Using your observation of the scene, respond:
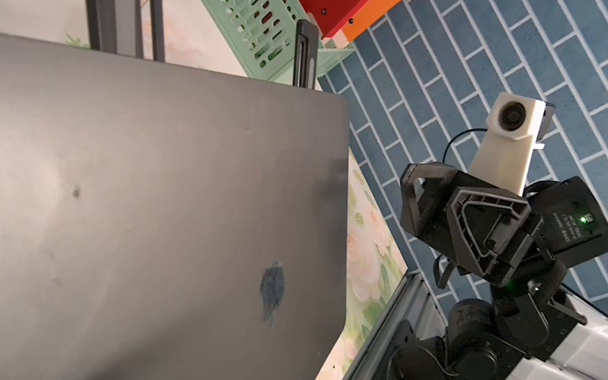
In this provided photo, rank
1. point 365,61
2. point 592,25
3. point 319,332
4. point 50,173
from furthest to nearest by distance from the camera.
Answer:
point 365,61, point 592,25, point 319,332, point 50,173

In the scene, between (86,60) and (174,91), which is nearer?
(86,60)

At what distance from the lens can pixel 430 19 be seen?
673 mm

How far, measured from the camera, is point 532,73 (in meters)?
0.602

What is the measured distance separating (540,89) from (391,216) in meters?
0.344

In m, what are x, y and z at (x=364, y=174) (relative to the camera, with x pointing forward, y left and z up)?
(0.764, -0.133, 0.029)

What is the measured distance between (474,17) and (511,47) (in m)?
0.084

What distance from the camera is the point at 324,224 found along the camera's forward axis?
0.269 meters

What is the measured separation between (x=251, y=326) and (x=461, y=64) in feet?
2.117

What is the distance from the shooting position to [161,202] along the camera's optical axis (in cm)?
11.7

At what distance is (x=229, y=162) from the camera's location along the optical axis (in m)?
0.150

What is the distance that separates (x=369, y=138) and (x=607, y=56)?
0.412m

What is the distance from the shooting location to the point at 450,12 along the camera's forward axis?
65.5 centimetres

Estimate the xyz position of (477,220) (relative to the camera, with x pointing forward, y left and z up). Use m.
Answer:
(0.256, -0.130, -0.022)

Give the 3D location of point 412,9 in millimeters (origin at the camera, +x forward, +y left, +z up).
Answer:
(686, -213, 330)

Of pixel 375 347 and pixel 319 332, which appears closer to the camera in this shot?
pixel 319 332

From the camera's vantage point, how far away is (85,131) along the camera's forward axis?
94 mm

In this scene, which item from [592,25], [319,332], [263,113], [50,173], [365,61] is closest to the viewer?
[50,173]

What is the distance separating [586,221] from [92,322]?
14.90 inches

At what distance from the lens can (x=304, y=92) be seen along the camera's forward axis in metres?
0.217

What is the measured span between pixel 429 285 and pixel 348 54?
0.477 m

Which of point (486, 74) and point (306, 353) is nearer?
point (306, 353)

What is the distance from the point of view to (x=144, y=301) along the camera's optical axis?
11.2 centimetres
